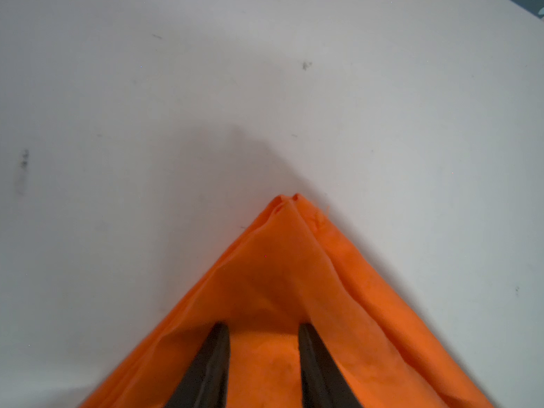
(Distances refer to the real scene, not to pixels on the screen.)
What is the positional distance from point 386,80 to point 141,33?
119 mm

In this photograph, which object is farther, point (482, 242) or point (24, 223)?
point (482, 242)

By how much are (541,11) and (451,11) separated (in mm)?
89

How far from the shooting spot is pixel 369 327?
0.357 ft

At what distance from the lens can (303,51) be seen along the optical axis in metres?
0.112

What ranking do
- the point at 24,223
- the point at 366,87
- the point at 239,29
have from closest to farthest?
the point at 24,223
the point at 239,29
the point at 366,87

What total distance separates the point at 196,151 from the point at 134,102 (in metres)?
0.028

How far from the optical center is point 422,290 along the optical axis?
13.5cm

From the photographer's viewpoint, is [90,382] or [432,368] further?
[432,368]

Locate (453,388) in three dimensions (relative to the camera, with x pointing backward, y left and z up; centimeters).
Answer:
(-13.0, -9.9, -9.4)

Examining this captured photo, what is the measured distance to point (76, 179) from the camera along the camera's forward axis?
0.083 meters

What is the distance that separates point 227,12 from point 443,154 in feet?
0.448

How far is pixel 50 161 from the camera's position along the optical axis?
0.264 ft

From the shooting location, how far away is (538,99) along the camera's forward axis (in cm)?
17.1

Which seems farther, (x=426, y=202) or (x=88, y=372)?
(x=426, y=202)

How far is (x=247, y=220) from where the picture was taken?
10.3cm

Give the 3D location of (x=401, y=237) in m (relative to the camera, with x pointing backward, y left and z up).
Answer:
(-0.131, -0.071, -0.017)

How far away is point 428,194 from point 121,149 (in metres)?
0.156

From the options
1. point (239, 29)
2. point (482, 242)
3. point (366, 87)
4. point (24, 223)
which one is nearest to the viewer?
point (24, 223)

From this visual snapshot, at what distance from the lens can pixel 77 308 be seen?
84mm

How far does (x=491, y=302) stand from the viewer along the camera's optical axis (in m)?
0.154

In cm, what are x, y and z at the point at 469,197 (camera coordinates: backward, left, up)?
(-14.8, -12.2, 0.4)
